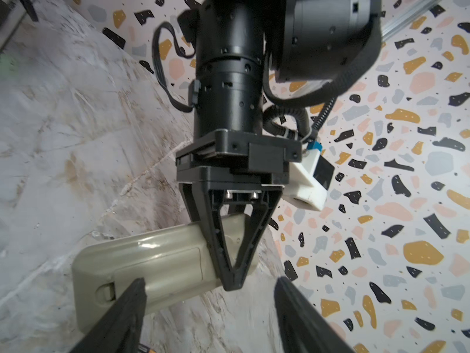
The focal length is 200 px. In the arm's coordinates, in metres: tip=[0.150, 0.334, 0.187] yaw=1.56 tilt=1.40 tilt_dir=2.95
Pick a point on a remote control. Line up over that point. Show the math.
Remote control: pixel (153, 262)
Spot straight below the gripper: (59, 347)
Offset right in the image ≈ -0.006 m (measured parallel to the ground, though from here the point appears right of the landing spot)
Offset up in the image ≈ 0.024 m
Image right, in the arm's axes = (cos(yaw), sin(yaw)) = (cos(1.56), sin(1.56)) = (0.011, 1.000)
Image up, in the arm's axes = (-sin(yaw), cos(yaw)) = (-1.000, 0.011)
Move = offset right · image right + offset up · image up = -0.006 · (0.011, 1.000) + 0.024 · (-1.000, 0.011) = (-0.024, -0.006) m
Target = tip + move = (0.150, 0.334) + (-0.024, -0.006) = (0.126, 0.328) m
Distance to move = √((-0.024)² + (-0.006)²) = 0.025 m
Lined up to begin with (within 0.02 m)? 0.025 ≥ 0.02, so no
